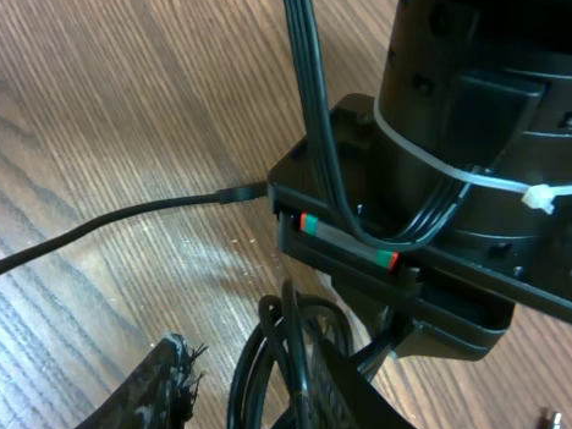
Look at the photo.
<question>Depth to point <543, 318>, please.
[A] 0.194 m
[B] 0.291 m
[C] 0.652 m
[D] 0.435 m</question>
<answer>[B]</answer>
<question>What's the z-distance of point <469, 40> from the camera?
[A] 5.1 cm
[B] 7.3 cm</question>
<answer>[B]</answer>
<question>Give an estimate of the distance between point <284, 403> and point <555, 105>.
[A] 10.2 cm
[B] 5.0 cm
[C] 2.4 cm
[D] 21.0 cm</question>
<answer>[D]</answer>
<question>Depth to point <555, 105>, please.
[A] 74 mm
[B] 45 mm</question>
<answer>[A]</answer>
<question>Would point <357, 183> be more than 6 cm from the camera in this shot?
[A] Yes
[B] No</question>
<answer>[A]</answer>
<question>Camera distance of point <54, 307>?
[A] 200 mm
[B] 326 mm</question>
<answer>[A]</answer>
